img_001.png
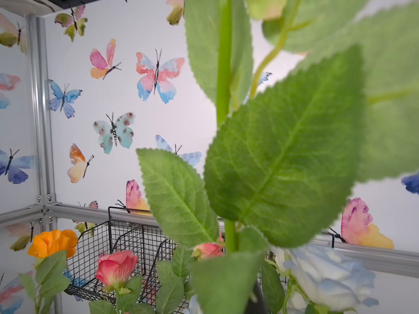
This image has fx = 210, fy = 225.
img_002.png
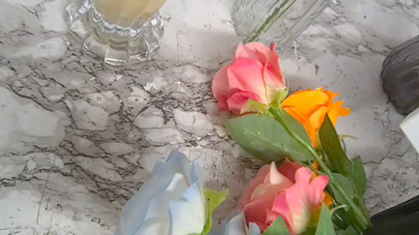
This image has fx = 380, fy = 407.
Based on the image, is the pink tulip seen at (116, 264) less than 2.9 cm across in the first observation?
No.
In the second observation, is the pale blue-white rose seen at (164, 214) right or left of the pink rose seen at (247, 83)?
Left.
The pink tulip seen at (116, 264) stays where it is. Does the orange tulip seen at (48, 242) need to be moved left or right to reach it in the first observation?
Right.
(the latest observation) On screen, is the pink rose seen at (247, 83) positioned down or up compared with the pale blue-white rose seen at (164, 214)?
Up.
